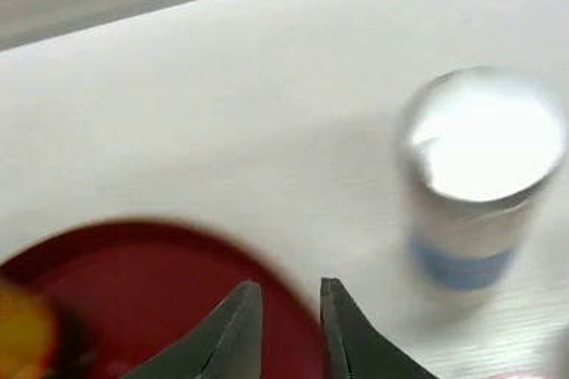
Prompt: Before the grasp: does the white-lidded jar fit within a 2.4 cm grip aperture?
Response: no

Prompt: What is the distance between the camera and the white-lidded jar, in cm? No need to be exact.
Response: 21 cm

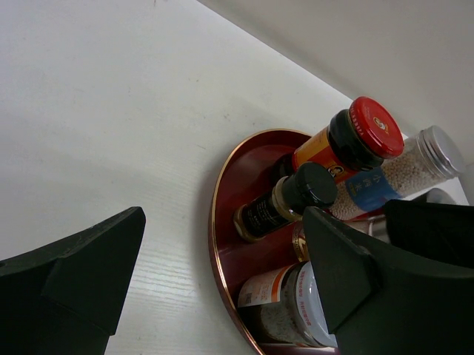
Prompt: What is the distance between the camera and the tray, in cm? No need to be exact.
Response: 28 cm

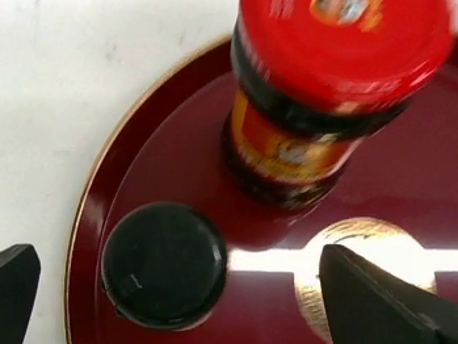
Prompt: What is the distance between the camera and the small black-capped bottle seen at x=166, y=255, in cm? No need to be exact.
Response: 16 cm

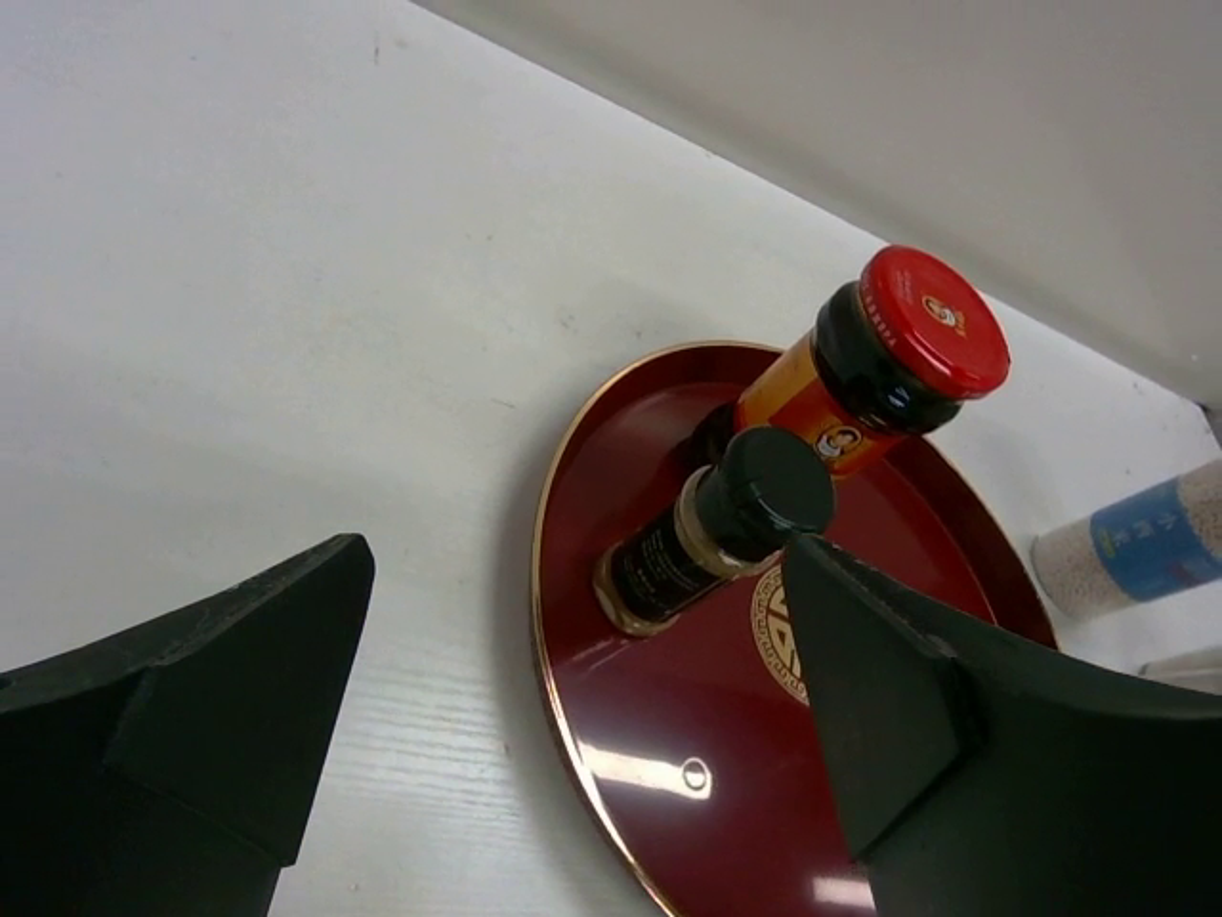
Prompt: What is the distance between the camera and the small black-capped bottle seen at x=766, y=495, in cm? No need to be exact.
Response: 22 cm

